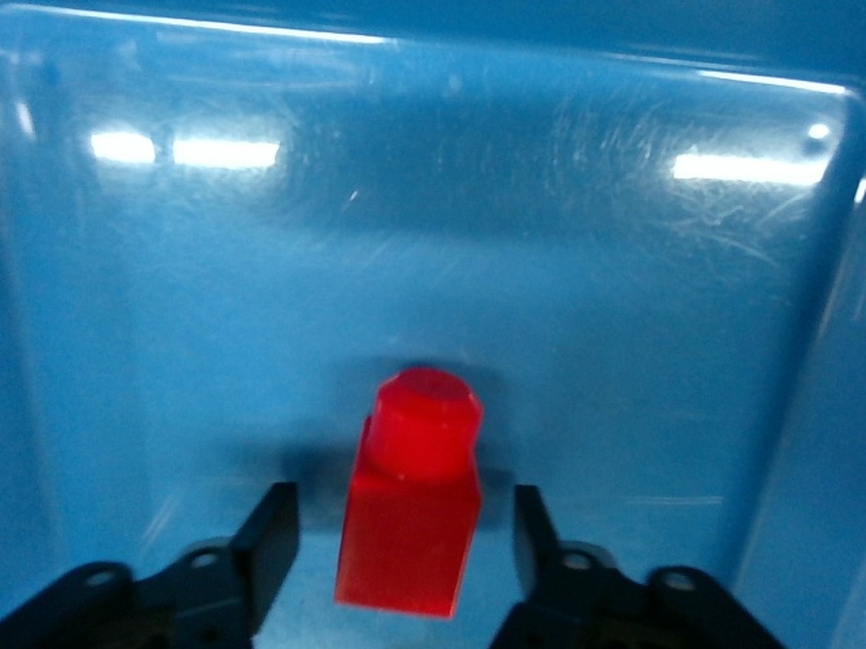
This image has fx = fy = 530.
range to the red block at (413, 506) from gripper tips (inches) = 2.0
